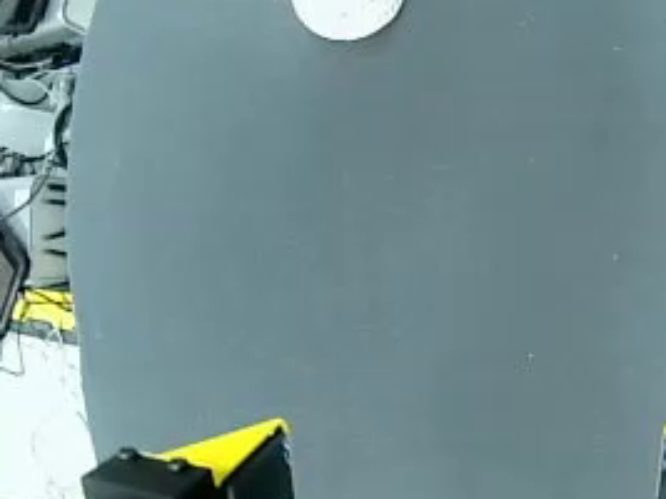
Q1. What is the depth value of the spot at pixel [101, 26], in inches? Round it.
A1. I'd estimate 16 in.

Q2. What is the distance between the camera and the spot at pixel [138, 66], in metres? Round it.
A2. I'd estimate 0.38 m.

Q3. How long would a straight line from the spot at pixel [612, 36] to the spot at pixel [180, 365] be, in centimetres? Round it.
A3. Close to 38 cm.

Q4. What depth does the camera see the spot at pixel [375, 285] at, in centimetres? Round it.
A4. Somewhere near 33 cm.

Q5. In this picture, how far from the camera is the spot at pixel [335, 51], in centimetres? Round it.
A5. 34 cm, roughly.

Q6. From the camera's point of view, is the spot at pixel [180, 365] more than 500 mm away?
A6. no

